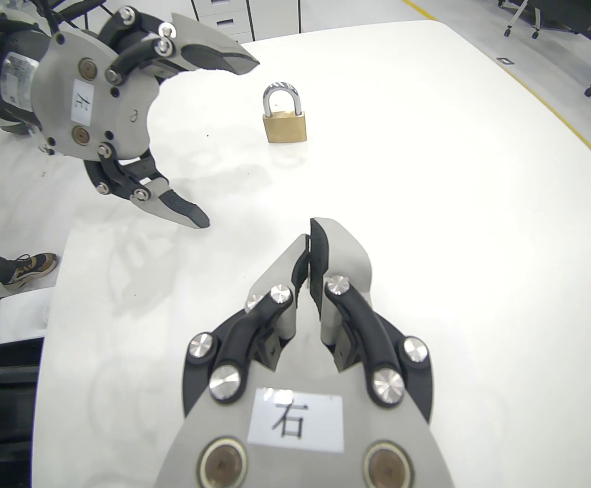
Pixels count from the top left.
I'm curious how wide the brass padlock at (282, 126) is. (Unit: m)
0.039 m

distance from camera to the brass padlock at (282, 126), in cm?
23.7 cm

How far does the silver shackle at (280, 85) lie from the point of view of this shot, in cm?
20.2 cm

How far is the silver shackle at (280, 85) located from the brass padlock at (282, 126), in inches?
1.6 in

